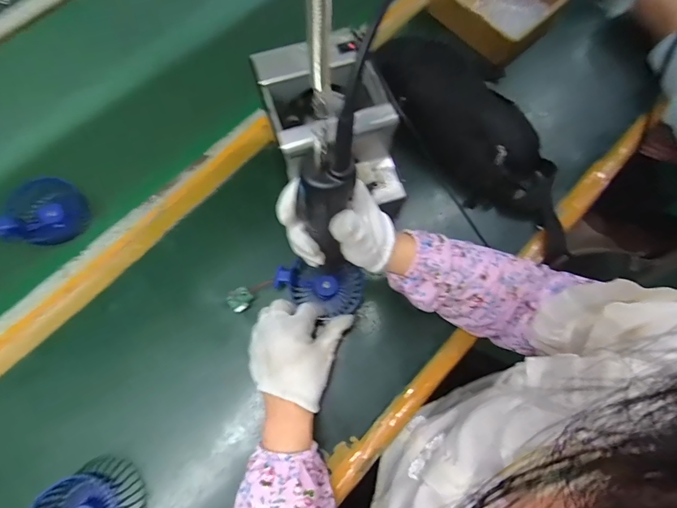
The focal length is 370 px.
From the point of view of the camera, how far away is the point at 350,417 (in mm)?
428

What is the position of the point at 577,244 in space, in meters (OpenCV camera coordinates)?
(0.584, -0.024, 0.905)

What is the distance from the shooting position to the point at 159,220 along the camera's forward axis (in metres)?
0.49

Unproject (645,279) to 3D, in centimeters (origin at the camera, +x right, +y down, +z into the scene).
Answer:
(84.3, 7.0, 101.8)

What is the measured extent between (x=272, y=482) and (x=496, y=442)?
0.21m

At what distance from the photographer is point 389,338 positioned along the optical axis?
1.472ft

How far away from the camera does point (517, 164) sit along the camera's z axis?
18.54 inches

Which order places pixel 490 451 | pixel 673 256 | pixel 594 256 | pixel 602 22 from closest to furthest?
1. pixel 490 451
2. pixel 602 22
3. pixel 673 256
4. pixel 594 256

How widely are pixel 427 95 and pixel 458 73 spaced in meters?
0.04

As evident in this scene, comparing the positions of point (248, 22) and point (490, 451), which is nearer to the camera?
point (490, 451)

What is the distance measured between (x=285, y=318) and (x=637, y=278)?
108.8cm

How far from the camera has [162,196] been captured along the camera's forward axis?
49.4 centimetres

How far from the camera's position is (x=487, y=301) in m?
0.38

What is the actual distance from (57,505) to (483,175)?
598 mm

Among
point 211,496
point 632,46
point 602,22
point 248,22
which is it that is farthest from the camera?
point 248,22

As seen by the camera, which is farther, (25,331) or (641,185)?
(641,185)

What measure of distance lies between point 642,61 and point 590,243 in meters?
0.55

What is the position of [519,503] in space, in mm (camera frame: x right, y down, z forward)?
(120, 165, 246)

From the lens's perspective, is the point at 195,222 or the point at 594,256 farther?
the point at 594,256

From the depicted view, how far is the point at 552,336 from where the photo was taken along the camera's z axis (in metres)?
0.33

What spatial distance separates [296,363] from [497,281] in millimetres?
219

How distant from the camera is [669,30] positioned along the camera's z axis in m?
0.35

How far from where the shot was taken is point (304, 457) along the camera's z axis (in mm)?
361
